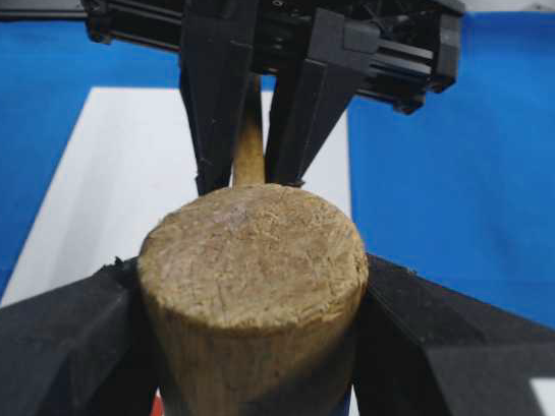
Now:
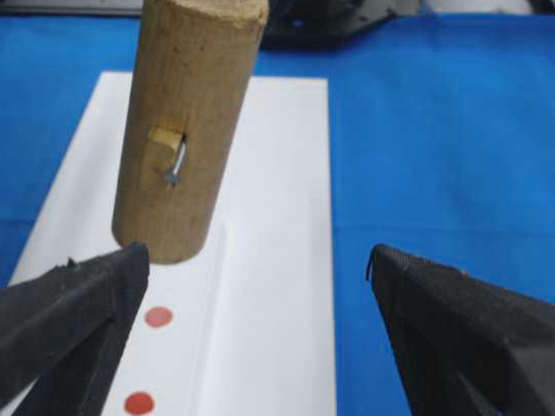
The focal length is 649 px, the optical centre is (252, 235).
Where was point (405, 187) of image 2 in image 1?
[441, 226]
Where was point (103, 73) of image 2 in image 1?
[92, 90]
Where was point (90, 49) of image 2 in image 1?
[79, 59]
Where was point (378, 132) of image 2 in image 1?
[406, 157]
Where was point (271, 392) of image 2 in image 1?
out of view
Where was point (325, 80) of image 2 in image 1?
hidden
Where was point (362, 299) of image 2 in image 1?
hidden
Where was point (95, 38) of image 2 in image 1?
[85, 46]
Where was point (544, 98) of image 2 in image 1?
out of view
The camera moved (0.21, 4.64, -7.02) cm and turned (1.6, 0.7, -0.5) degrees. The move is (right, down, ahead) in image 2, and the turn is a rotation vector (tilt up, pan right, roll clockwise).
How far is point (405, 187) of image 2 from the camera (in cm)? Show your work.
In image 1: (441, 226)
Lens distortion: small
Corrected for the turn = (441, 226) rotated by (-1.6, -0.7, 0.5) degrees = (432, 246)
Disparity in y = 246 - 187 = 59 px
Pixels from centre = 246 - 235 = 11 px
Depth = (focal length * move down - pixels from centre * move ahead) / disparity = (649 * 4.64 - 11 * (-7.02)) / 59 = (3011.36 - (-77.22)) / 59 = 3088.58 / 59 = 52.3 cm
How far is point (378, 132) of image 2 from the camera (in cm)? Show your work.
In image 1: (406, 157)
Lens distortion: small
Corrected for the turn = (406, 157) rotated by (-1.6, -0.7, 0.5) degrees = (398, 177)
Disparity in y = 177 - 132 = 45 px
Pixels from centre = 177 - 235 = -58 px
Depth = (focal length * move down - pixels from centre * move ahead) / disparity = (649 * 4.64 - (-58) * (-7.02)) / 45 = (3011.36 - 407.16) / 45 = 2604.2 / 45 = 57.9 cm
